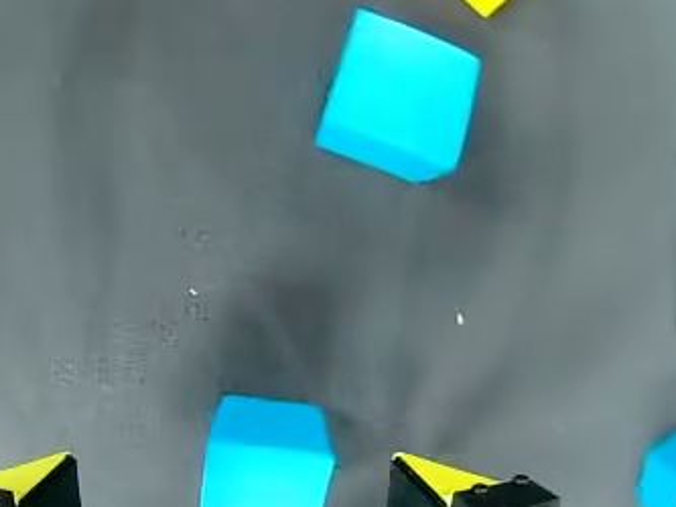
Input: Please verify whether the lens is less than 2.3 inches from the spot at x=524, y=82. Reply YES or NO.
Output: NO
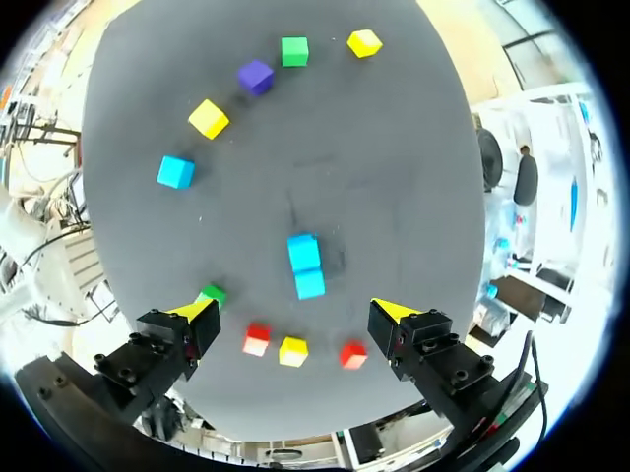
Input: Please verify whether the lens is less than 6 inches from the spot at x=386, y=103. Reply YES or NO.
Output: NO
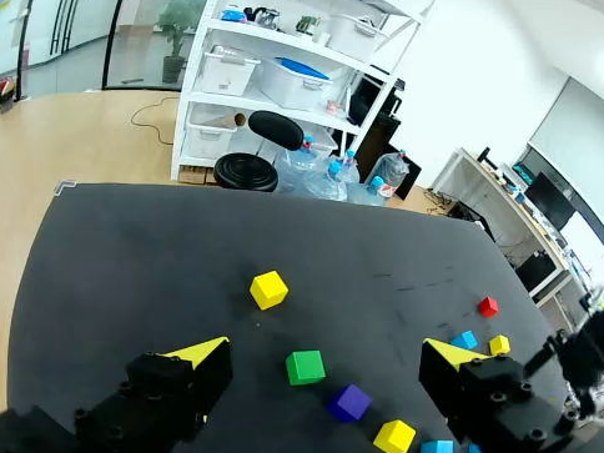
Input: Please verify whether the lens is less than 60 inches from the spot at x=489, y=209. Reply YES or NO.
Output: NO
